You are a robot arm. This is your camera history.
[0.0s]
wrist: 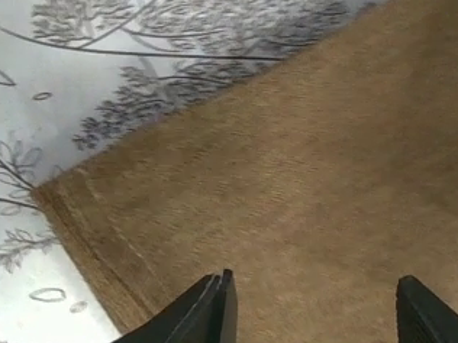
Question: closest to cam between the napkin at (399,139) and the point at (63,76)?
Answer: The point at (63,76) is closest.

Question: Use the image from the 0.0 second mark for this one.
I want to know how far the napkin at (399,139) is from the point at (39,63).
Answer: I'd say 12cm.

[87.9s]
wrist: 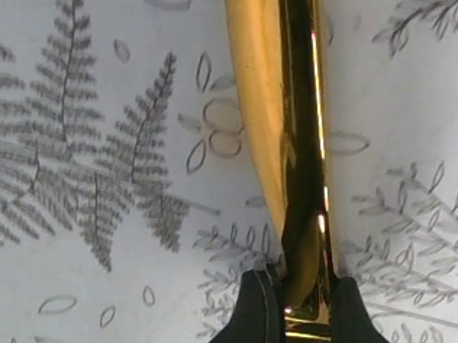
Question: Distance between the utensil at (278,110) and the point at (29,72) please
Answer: Around 5cm.

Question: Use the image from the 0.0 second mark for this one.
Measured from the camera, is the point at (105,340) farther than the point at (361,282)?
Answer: no

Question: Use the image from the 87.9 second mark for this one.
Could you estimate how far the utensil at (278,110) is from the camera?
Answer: Close to 12cm.

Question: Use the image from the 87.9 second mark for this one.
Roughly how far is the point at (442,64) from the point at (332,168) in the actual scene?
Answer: Around 3cm, point to point.

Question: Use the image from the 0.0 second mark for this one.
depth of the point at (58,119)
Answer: 16cm from the camera.

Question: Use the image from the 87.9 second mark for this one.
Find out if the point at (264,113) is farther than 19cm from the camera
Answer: no

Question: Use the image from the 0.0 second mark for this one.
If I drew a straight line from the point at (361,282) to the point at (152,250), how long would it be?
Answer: Close to 8cm.

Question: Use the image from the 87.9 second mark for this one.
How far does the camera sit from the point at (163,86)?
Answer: Around 13cm.

